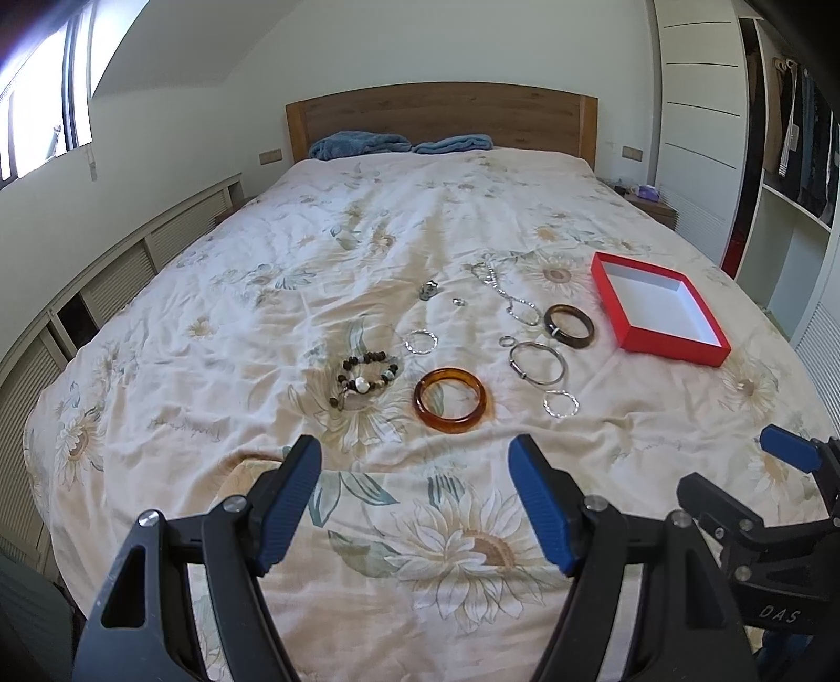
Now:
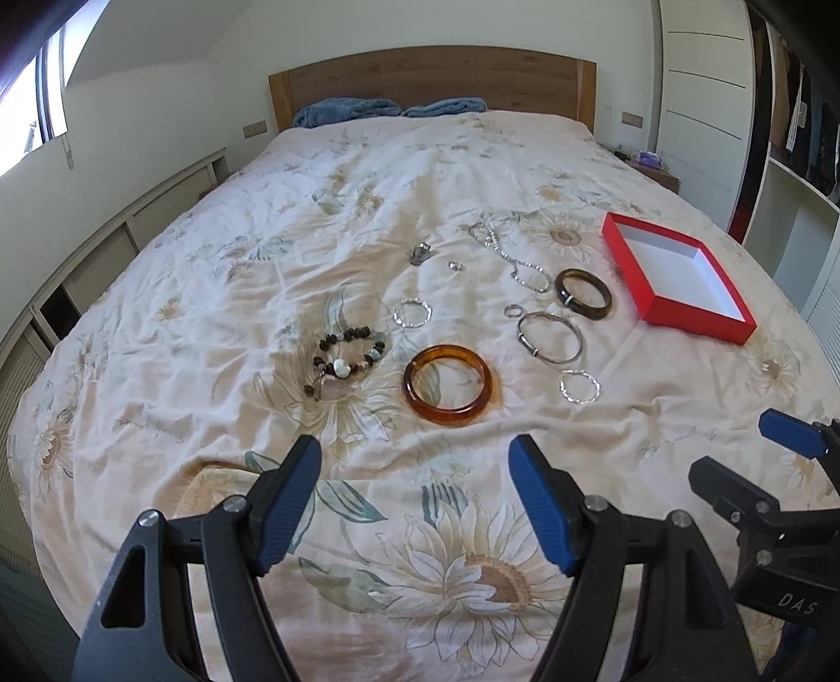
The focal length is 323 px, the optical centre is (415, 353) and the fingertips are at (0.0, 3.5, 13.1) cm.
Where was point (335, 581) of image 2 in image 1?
[356, 549]
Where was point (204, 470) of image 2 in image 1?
[244, 461]
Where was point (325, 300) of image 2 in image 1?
[347, 328]
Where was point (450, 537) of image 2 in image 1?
[450, 517]
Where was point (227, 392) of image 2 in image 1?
[262, 400]
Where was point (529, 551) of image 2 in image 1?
[513, 528]
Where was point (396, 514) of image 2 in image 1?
[406, 499]
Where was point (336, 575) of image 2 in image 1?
[358, 544]
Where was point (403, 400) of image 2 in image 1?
[413, 412]
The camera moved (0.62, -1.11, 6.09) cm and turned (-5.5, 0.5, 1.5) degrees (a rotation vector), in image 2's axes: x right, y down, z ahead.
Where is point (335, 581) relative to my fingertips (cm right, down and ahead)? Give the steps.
Same point in image 1: (356, 549)
Lens distortion: too large to triangulate
Estimated depth ~ 15.2 cm
Right of the camera ~ -4.8 cm
Down from the camera ~ 13.5 cm
Offset = (right, down, depth) - fingertips = (-4.8, 13.5, 15.2) - (0.0, 3.5, 13.1) = (-4.8, 10.0, 2.1) cm
Would the fingertips close on that exact spot? no
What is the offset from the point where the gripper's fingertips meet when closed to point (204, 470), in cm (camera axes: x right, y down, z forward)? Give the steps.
Same point in image 1: (244, 461)
Lens distortion: too large to triangulate
Estimated depth ~ 18.8 cm
Right of the camera ~ -15.5 cm
Down from the camera ~ 8.6 cm
Offset = (right, down, depth) - fingertips = (-15.5, 8.6, 18.8) - (0.0, 3.5, 13.1) = (-15.5, 5.1, 5.7) cm
Would the fingertips close on that exact spot? no
